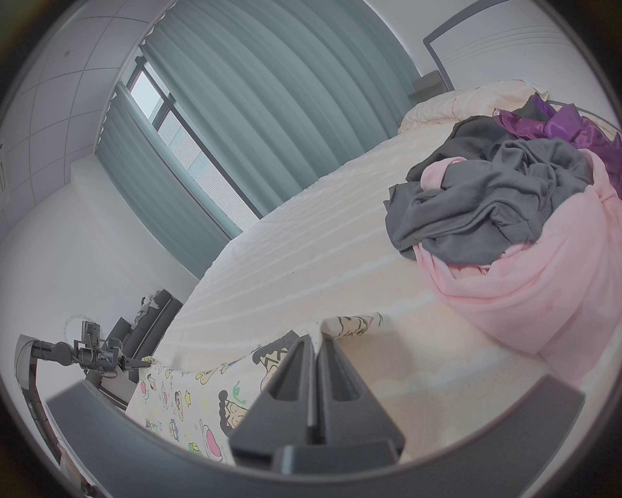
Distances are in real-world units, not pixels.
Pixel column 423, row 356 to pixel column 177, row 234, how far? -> My estimate is 2614 mm.
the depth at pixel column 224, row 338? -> The depth is 311 mm.
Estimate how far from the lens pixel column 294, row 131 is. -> Its depth is about 1149 mm.
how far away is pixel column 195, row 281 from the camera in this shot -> Its depth is about 2257 mm.
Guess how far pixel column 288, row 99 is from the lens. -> 1004 mm from the camera.
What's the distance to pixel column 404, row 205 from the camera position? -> I'd say 221 mm.
